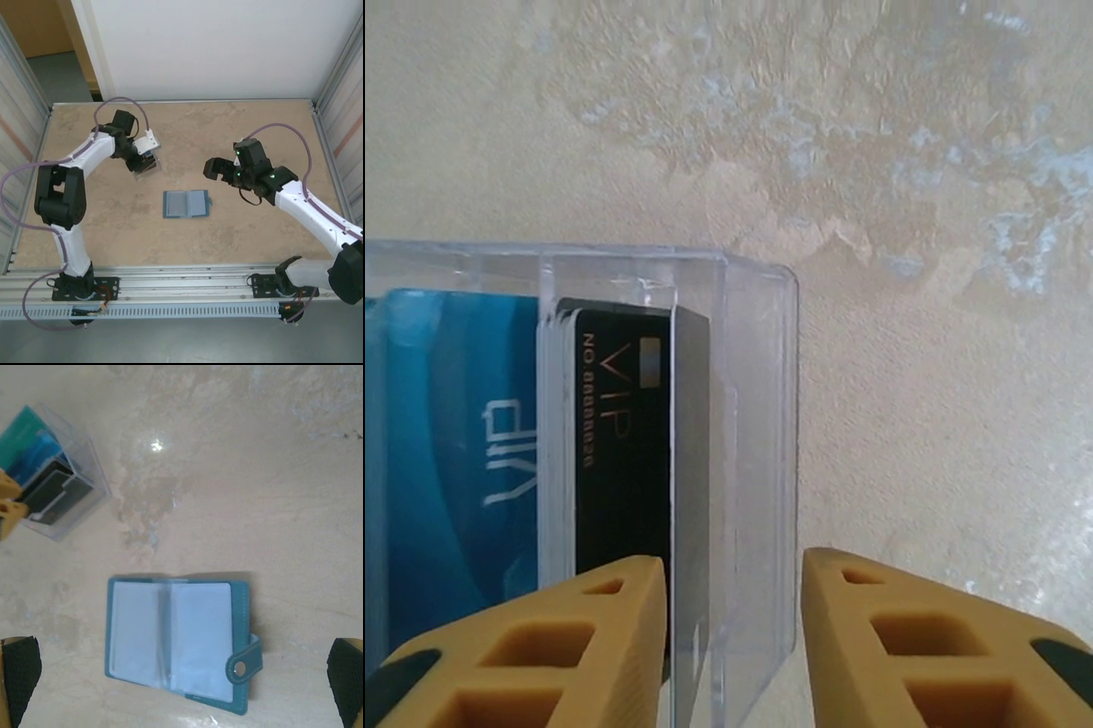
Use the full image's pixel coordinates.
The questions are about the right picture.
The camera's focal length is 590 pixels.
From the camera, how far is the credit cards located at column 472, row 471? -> 0.112 m
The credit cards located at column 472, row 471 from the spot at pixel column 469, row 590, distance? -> 0.023 m
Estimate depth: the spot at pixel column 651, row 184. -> 0.161 m
